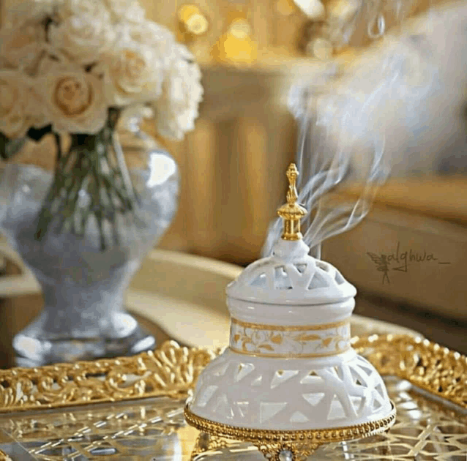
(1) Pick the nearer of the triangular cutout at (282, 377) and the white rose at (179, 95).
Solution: The triangular cutout
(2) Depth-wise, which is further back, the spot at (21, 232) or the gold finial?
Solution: The spot at (21, 232)
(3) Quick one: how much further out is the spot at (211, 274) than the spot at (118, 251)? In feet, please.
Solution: ~1.1 ft
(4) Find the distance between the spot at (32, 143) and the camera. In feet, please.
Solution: ~4.8 ft
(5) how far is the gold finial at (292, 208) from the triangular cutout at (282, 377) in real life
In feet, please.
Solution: ~0.3 ft
